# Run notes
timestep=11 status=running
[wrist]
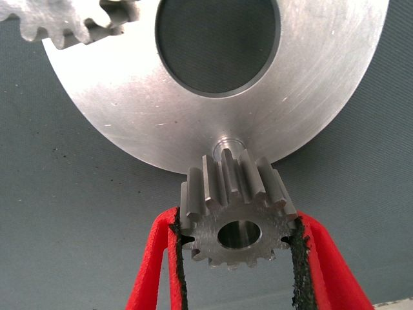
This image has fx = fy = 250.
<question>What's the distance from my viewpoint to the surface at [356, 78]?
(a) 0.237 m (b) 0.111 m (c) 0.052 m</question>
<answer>b</answer>
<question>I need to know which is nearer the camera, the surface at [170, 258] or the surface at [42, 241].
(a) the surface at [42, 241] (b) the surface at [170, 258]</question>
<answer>b</answer>
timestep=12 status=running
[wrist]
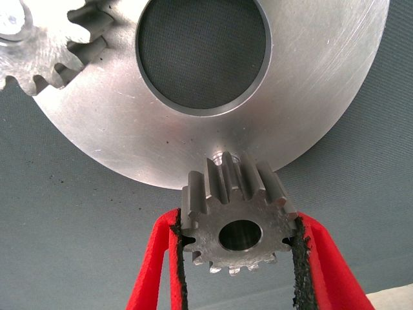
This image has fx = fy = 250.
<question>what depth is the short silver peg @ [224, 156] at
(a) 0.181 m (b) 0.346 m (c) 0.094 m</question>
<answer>c</answer>
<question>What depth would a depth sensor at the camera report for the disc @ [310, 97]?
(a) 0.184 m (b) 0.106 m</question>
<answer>b</answer>
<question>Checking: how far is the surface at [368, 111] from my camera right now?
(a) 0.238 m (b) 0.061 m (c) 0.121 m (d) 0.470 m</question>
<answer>c</answer>
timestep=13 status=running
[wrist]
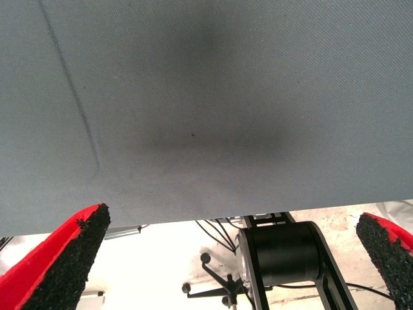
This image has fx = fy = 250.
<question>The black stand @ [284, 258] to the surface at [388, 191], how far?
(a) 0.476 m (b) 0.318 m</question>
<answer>b</answer>
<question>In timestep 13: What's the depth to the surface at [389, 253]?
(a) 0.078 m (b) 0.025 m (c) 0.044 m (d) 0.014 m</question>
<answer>a</answer>
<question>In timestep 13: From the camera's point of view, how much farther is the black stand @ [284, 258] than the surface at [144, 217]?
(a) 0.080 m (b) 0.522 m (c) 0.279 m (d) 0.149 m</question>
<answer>c</answer>
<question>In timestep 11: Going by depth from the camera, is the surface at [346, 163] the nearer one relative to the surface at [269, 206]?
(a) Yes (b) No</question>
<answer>b</answer>
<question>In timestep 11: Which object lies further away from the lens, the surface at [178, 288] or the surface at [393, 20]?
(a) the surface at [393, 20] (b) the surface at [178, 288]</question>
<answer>a</answer>
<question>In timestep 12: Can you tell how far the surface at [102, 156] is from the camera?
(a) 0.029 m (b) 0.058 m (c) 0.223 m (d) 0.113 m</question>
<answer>d</answer>
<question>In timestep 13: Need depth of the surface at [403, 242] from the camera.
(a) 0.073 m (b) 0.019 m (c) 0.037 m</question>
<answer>a</answer>
